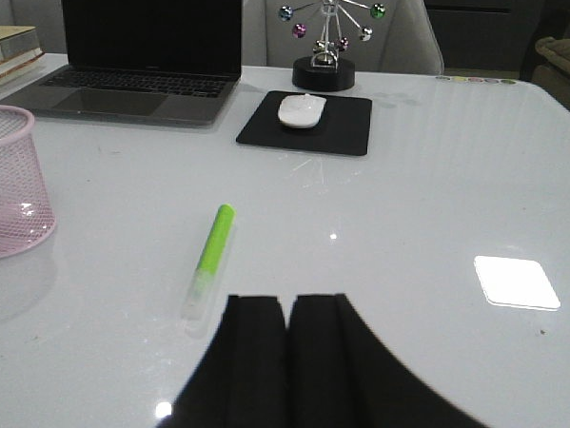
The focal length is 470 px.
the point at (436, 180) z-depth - 517 mm
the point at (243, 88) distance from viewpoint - 759 mm
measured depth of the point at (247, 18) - 950 mm
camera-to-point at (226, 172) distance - 518 mm
